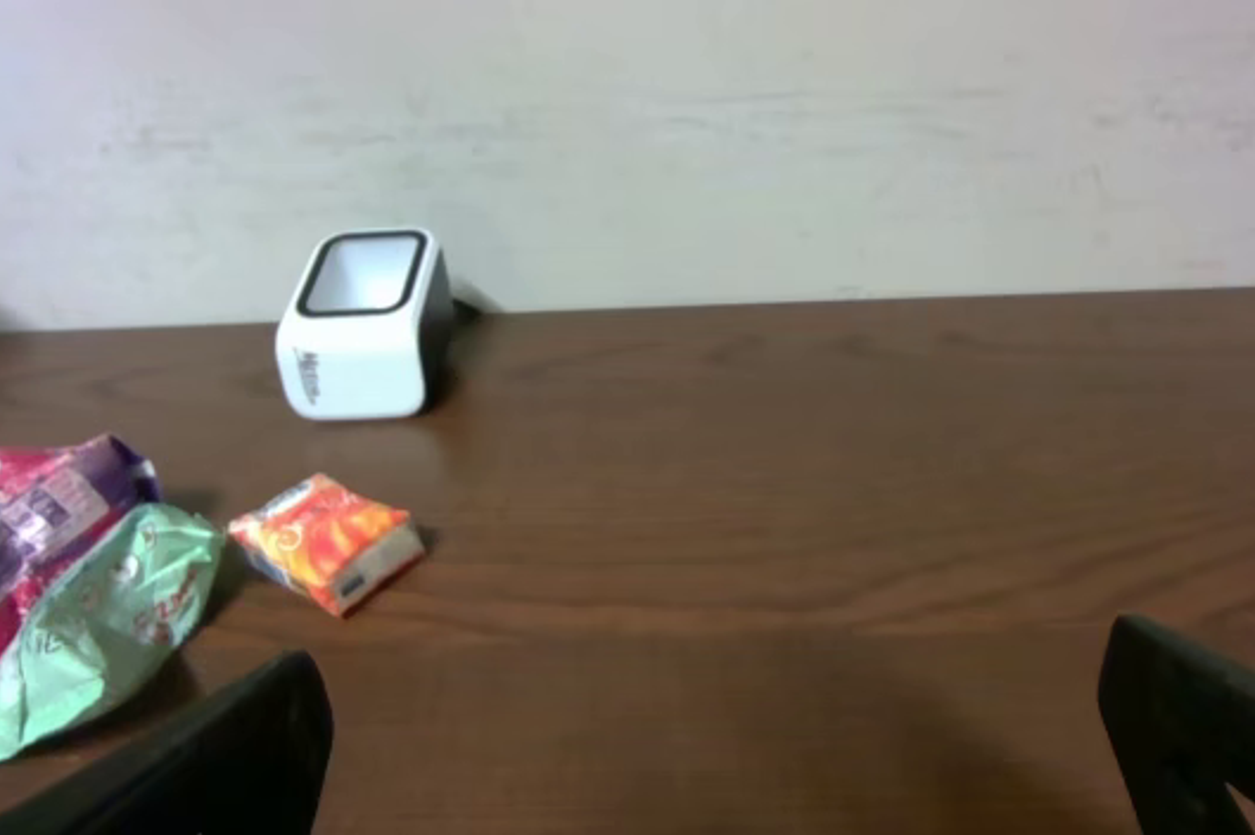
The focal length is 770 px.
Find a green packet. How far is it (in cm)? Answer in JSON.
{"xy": [117, 613], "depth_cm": 30.5}
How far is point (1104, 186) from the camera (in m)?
0.56
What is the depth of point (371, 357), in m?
0.46
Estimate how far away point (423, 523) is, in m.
0.39
